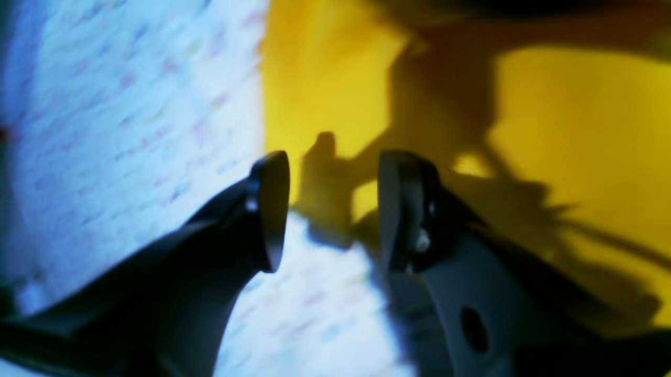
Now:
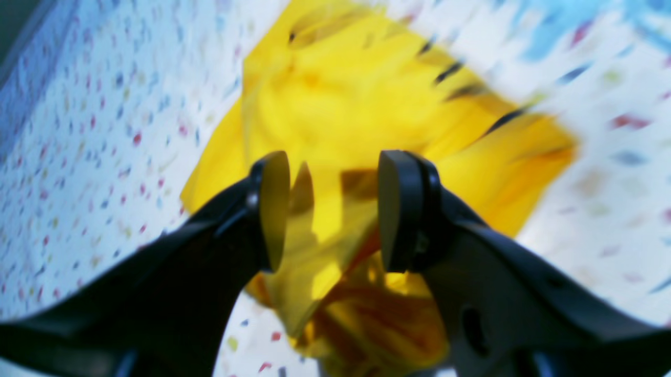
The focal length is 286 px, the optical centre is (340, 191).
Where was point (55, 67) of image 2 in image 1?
out of view
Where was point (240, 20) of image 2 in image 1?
out of view
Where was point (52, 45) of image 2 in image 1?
out of view
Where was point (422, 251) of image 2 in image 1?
on the gripper
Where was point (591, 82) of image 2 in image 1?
out of view
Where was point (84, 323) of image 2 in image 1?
on the gripper
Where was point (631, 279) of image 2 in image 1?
out of view
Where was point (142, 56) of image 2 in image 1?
out of view
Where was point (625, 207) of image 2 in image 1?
out of view
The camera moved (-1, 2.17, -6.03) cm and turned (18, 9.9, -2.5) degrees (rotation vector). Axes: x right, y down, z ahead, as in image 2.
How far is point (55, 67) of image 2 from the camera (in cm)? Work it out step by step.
Match in image 1: out of view, so can't triangulate
Depth by eye ≈ 36.9 cm
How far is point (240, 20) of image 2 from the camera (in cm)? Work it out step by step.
Match in image 1: out of view, so can't triangulate
Depth by eye ≈ 26.1 cm
